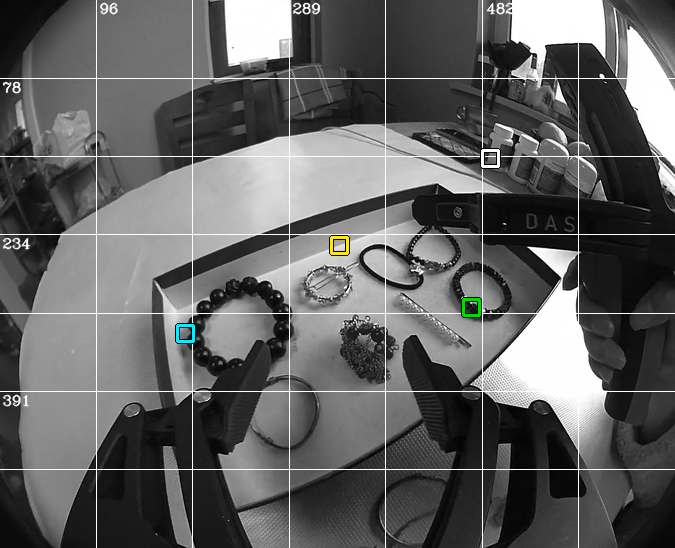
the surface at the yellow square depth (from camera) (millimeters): 242
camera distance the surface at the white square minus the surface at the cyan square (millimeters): 221
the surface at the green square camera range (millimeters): 186
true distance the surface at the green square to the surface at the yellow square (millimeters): 131
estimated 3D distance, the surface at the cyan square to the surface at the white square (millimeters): 542
